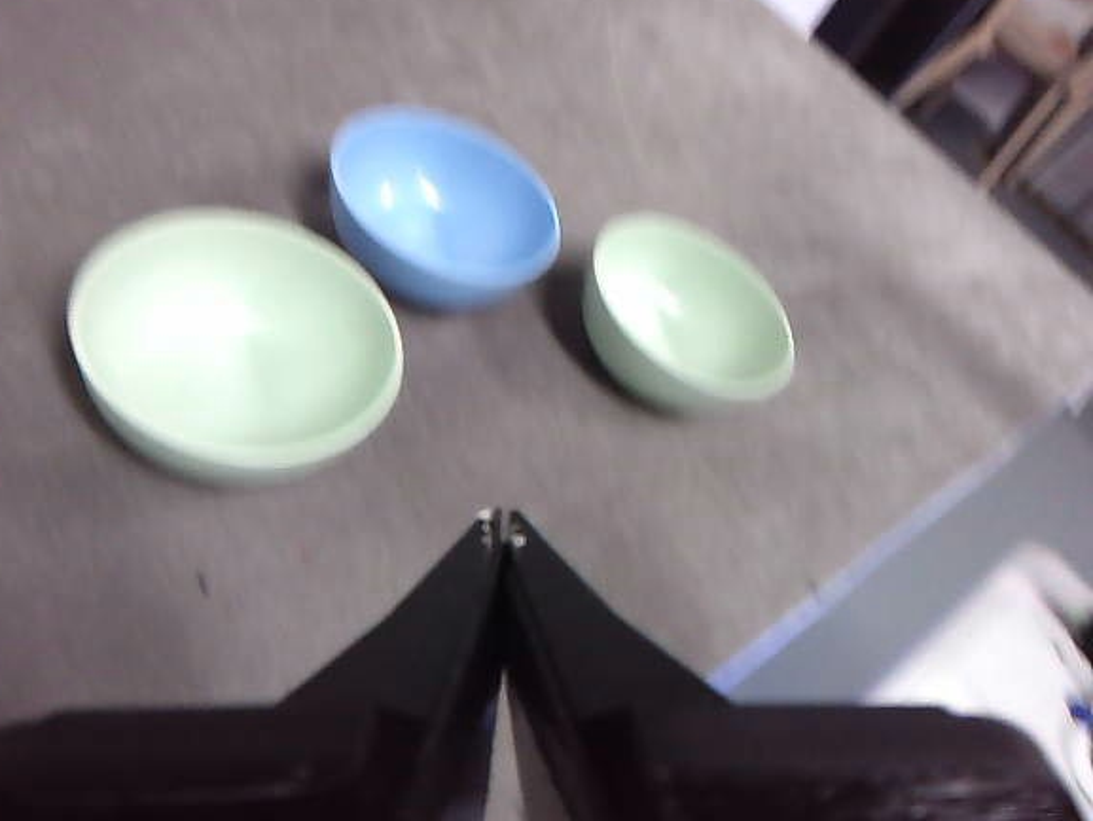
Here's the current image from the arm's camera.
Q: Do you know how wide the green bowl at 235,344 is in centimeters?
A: Approx. 13.7cm.
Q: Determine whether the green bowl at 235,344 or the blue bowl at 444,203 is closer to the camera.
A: The green bowl.
